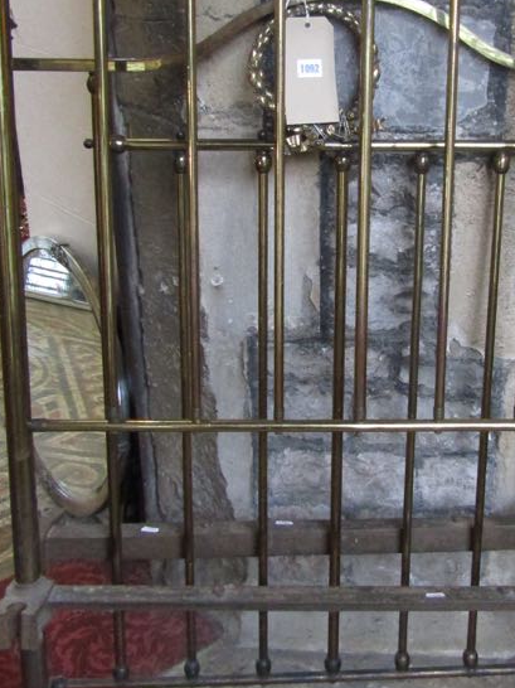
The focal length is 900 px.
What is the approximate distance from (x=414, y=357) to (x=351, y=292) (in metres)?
0.17

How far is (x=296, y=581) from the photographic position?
5.10ft

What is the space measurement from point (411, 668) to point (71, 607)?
50cm

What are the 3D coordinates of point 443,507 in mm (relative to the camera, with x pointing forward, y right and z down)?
(1487, 307, 266)

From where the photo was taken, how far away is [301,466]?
1.49 metres

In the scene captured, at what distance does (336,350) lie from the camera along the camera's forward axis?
123 cm

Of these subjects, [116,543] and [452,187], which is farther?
[116,543]

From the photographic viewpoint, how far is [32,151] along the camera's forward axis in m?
2.02

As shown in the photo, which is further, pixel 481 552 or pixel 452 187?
pixel 481 552

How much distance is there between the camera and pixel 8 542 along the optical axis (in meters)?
1.96

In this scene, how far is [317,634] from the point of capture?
1.58 metres

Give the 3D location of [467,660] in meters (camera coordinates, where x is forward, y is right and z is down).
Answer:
(1.33, 0.31, 0.46)

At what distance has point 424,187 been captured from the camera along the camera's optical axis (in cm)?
120

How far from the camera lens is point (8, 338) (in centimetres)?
115

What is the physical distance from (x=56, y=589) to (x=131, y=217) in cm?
56

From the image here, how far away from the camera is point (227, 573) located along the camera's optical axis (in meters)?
1.59

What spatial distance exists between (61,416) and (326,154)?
0.97 m

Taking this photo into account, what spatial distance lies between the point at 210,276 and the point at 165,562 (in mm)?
572

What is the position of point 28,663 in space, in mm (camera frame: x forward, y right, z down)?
(1243, -293, 409)

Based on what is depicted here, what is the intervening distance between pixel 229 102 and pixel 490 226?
16.5 inches
